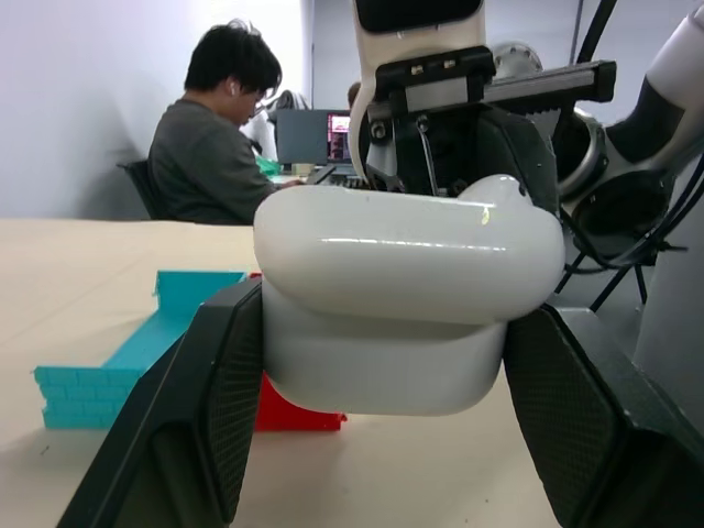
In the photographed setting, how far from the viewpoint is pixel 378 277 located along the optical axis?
0.069m

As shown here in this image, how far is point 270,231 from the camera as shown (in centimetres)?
7.5

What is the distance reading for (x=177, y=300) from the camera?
1.217 feet

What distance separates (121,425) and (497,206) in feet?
0.224

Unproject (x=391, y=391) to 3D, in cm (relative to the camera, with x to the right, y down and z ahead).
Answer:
(0.8, 2.4, 8.4)

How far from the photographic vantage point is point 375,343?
0.264 ft

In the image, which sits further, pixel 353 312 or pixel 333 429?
pixel 333 429

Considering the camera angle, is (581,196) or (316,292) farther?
(581,196)

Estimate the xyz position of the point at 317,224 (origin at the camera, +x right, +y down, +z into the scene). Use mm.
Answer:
(-5, -7, 71)

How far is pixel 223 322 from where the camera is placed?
0.074 m

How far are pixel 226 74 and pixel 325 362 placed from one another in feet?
3.595

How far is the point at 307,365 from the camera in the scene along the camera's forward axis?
84mm

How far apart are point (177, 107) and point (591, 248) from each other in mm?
1003

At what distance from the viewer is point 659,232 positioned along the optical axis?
286 mm

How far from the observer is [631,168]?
272 millimetres

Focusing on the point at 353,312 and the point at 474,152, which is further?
the point at 474,152
